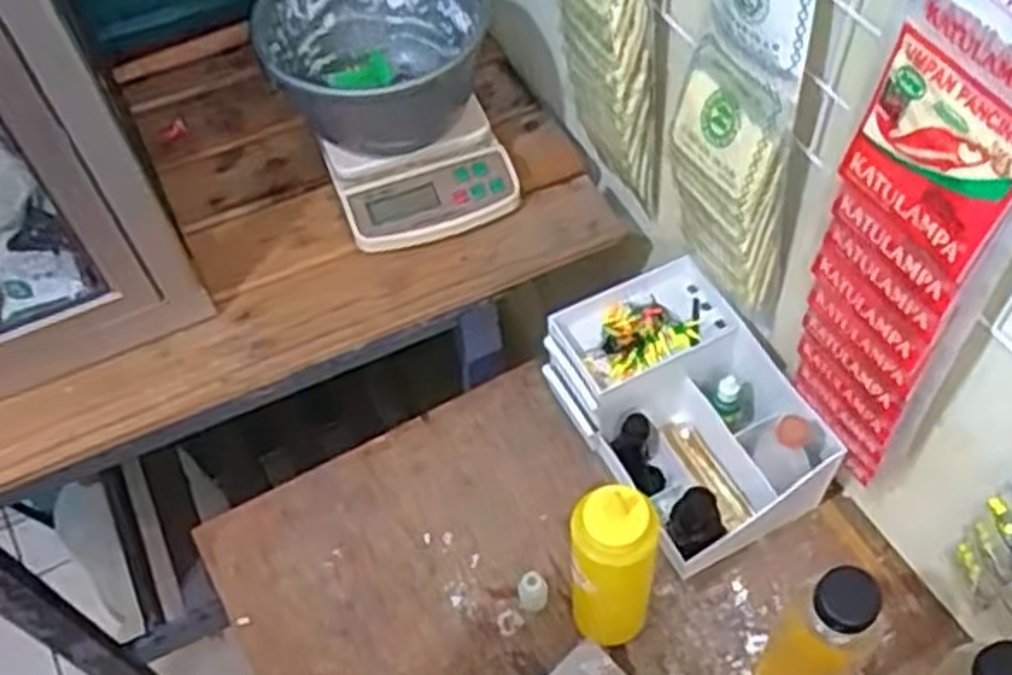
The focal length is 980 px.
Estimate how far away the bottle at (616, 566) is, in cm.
70.5
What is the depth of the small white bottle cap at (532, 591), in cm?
77.3
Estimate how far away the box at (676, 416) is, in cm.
82.3
